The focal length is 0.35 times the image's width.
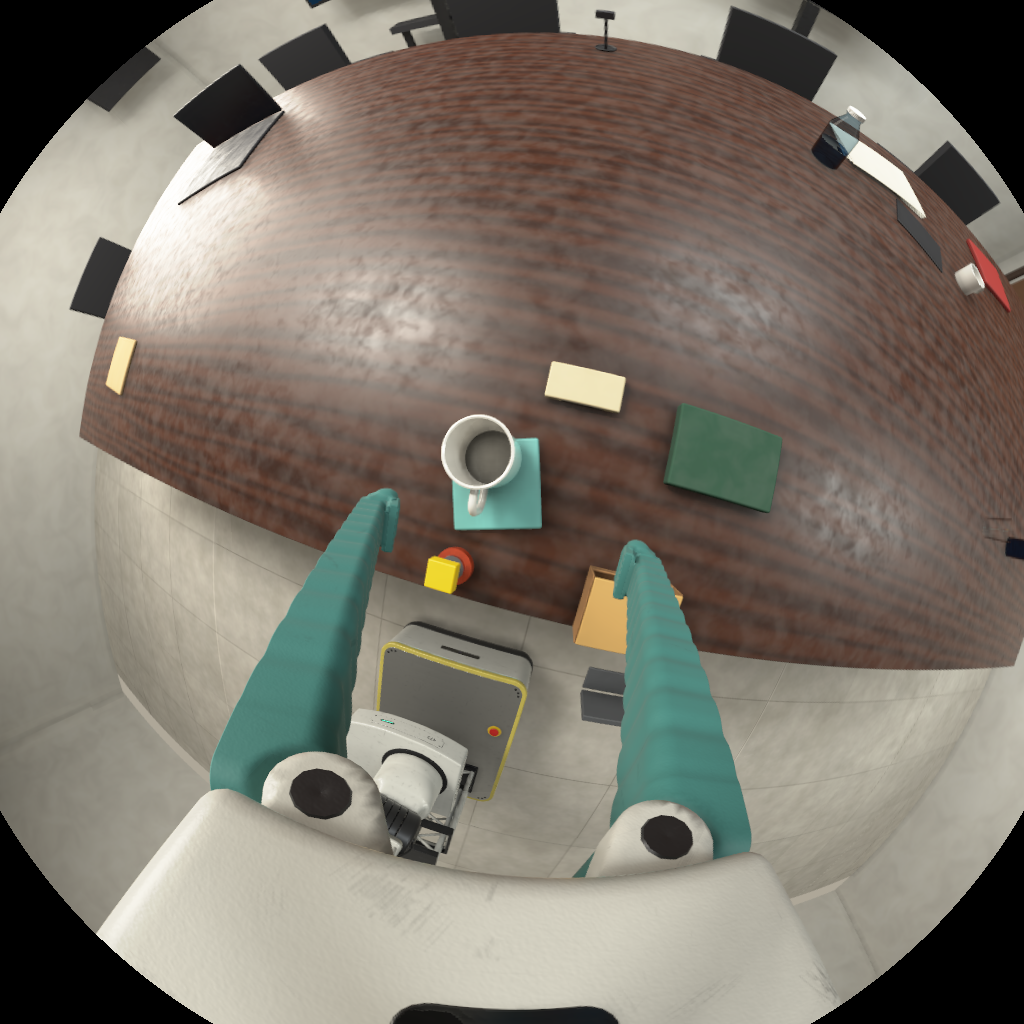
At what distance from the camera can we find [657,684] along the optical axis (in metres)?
0.093

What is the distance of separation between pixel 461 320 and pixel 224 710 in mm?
2871

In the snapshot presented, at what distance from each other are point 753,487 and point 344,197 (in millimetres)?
1001

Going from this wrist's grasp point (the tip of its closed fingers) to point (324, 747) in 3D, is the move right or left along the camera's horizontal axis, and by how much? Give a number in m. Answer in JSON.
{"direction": "left", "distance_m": 0.031}

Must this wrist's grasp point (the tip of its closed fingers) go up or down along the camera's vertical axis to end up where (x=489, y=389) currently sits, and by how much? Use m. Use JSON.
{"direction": "up", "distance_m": 0.208}

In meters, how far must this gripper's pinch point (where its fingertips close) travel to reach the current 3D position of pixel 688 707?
0.230

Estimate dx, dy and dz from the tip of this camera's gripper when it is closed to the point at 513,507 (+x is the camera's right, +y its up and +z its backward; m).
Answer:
(0.005, 0.031, -0.209)

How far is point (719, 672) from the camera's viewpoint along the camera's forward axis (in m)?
1.217

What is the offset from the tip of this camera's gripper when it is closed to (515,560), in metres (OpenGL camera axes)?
(0.008, -0.047, -0.222)

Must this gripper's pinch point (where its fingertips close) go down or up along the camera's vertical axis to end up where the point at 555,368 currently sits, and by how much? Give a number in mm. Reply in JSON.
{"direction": "up", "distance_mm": 231}

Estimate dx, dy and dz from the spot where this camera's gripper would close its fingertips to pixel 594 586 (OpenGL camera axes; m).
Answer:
(0.109, -0.071, -0.143)

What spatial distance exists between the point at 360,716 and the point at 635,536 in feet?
3.028

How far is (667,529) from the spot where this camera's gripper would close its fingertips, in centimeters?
29.7

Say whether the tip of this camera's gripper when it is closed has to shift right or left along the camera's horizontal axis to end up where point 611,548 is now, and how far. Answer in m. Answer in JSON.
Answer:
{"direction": "right", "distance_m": 0.147}

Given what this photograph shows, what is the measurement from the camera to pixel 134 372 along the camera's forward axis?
0.671 metres

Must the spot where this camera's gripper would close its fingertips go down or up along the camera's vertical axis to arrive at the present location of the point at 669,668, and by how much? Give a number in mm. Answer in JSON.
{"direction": "down", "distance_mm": 25}

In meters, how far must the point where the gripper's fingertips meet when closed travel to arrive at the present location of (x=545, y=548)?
0.223

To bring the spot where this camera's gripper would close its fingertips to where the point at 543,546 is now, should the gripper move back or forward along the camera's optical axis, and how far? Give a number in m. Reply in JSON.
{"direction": "forward", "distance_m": 0.215}

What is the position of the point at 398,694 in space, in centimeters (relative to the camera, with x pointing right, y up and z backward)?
(-40.2, -64.7, -111.0)

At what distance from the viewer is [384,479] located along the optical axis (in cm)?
54.5
